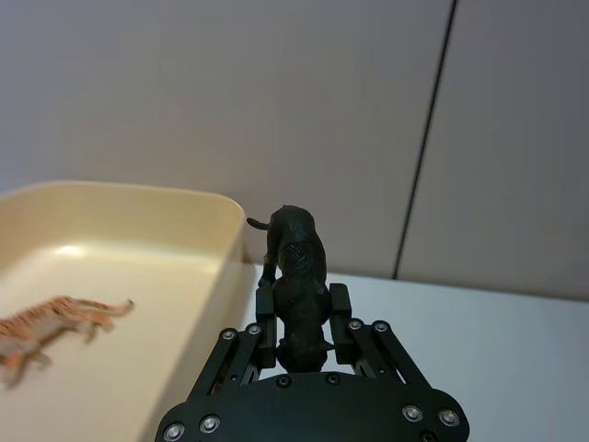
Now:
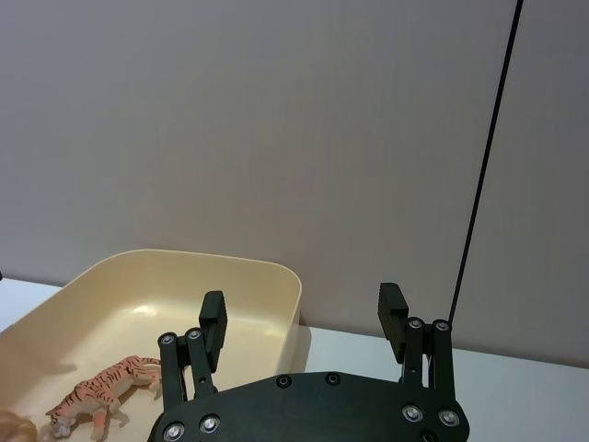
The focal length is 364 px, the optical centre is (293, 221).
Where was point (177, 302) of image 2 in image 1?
[109, 242]
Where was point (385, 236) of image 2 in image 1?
[331, 162]
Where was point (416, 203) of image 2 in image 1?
[364, 123]
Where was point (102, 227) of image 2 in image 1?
[15, 158]
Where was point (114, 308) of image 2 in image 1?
[34, 248]
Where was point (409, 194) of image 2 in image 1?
[357, 114]
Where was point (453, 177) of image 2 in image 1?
[402, 94]
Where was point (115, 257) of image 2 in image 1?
[32, 190]
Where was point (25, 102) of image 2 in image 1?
out of view
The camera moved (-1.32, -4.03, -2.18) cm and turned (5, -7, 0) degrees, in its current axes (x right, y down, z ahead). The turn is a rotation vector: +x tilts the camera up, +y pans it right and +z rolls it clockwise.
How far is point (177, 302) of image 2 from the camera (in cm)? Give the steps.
Same point in image 1: (109, 242)
Lens distortion: small
With the camera's turn undone = (109, 242) rotated by (-5, 7, 0) degrees = (161, 272)
Parallax in y = 272 - 302 = -30 px
Pixels from centre = 272 - 221 = 51 px
Depth = (focal length · move down - pixels from centre · move ahead) / parallax = (364 · (-4.03) - 51 · (-2.18)) / (-30) = (-1466.92 - (-111.18)) / (-30) = -1355.74 / (-30) = 45.2 cm
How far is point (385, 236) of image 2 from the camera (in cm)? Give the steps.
Same point in image 1: (331, 162)
Lens distortion: small
With the camera's turn undone = (331, 162) rotated by (-5, 7, 0) degrees = (376, 193)
Parallax in y = 193 - 236 = -43 px
Pixels from centre = 193 - 221 = -28 px
Depth = (focal length · move down - pixels from centre · move ahead) / parallax = (364 · (-4.03) - (-28) · (-2.18)) / (-43) = (-1466.92 - 61.04) / (-43) = -1527.96 / (-43) = 35.5 cm
